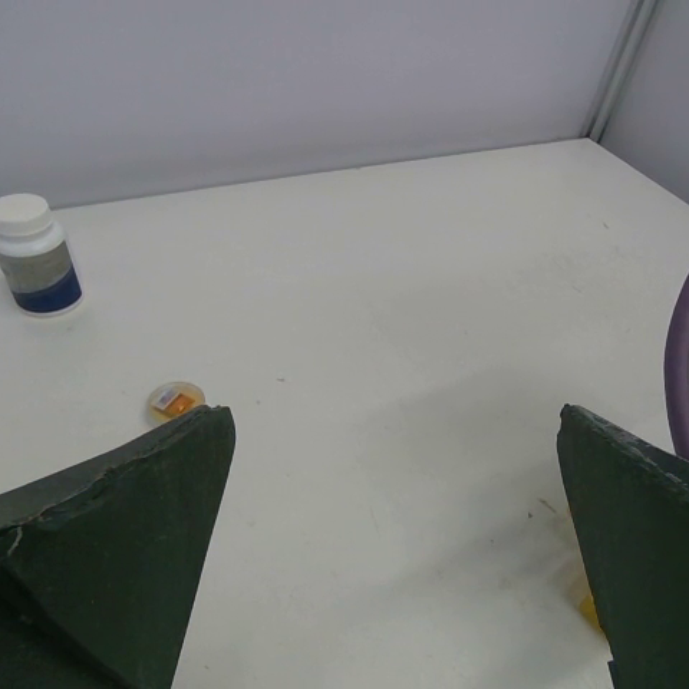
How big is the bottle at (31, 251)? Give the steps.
Real size ≈ 9.3 cm
Edge pixels: (15, 194), (50, 314)
Apparent size = √((50 − 15)² + (314 − 194)²) = 125 px
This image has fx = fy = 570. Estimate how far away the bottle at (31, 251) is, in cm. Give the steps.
Distance = focal length × real size ÷ apparent size = 570 × 9.3 ÷ 125 = 42.4 cm
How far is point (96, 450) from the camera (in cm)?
37.3
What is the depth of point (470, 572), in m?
0.349
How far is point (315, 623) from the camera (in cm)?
31.6
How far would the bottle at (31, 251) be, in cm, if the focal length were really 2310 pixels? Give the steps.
Distance = focal length × real size ÷ apparent size = 2310 × 9.3 ÷ 125 = 171.9 cm
